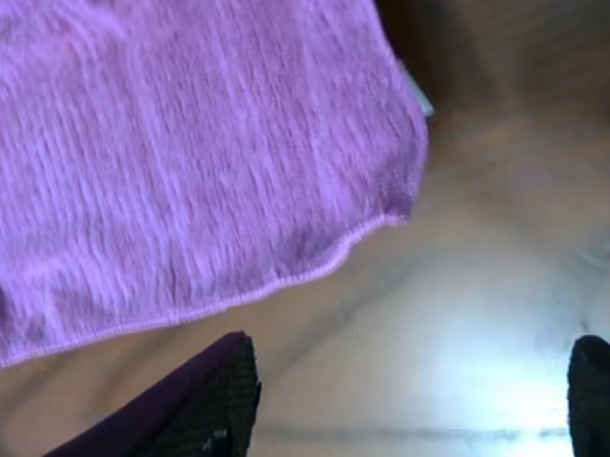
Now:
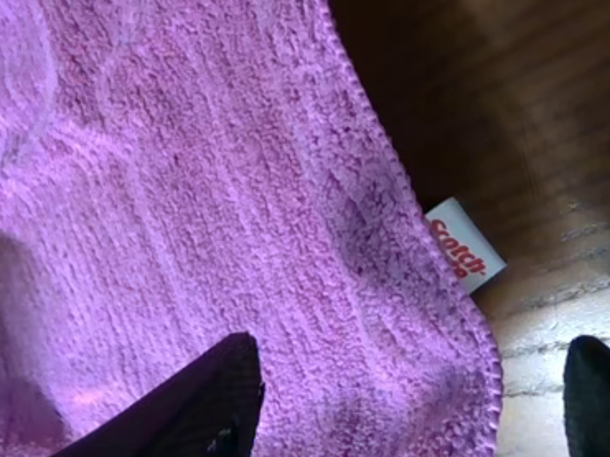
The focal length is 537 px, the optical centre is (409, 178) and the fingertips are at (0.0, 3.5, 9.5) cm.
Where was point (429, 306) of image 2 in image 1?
[383, 105]
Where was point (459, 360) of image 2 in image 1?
[398, 144]
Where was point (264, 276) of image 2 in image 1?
[241, 131]
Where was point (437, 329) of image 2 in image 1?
[386, 121]
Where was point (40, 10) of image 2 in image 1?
out of view
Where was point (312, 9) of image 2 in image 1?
out of view
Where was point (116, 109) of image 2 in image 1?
out of view
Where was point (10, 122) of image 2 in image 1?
[4, 9]
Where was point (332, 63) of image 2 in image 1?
out of view
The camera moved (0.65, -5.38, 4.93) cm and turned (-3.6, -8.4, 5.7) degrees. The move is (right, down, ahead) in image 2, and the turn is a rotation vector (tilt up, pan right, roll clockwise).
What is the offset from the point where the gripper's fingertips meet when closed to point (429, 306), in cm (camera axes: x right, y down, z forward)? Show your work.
Match in image 1: (383, 105)
Lens distortion: small
Corrected for the turn = (383, 105) rotated by (3.6, 8.4, -5.7) degrees = (453, 69)
Disparity in y = 69 − 306 = -237 px
Pixels from centre = 69 − 178 = -109 px
Depth = (focal length × move down − pixels from centre × move ahead) / disparity = (537 × (-5.38) − (-109) × 4.93) / (-237) = (-2889.06 − (-537.37)) / (-237) = -2351.69 / (-237) = 9.9 cm
Right of the camera = (x − centre x) × depth / focal length = (429 − 409) × 9.9 / 537 = 0.4 cm
Down from the camera = (y − centre y) × depth / focal length = (306 − 178) × 9.9 / 537 = 2.4 cm
Offset = (right, down, depth) − fingertips = (0.4, 2.4, 9.9) − (0.0, 3.5, 9.5) = (0.4, -1.1, 0.4) cm
Between the fingers? maybe
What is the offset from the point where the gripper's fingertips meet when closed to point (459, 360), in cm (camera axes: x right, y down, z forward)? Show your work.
Match in image 1: (398, 144)
Lens distortion: small
Corrected for the turn = (398, 144) rotated by (3.6, 8.4, -5.7) degrees = (472, 107)
Disparity in y = 107 − 360 = -253 px
Pixels from centre = 107 − 178 = -71 px
Depth = (focal length × move down − pixels from centre × move ahead) / disparity = (537 × (-5.38) − (-71) × 4.93) / (-253) = (-2889.06 − (-350.03)) / (-253) = -2539.03 / (-253) = 10.0 cm
Right of the camera = (x − centre x) × depth / focal length = (459 − 409) × 10.0 / 537 = 0.9 cm
Down from the camera = (y − centre y) × depth / focal length = (360 − 178) × 10.0 / 537 = 3.4 cm
Offset = (right, down, depth) − fingertips = (0.9, 3.4, 10.0) − (0.0, 3.5, 9.5) = (0.9, -0.1, 0.5) cm
Between the fingers? maybe
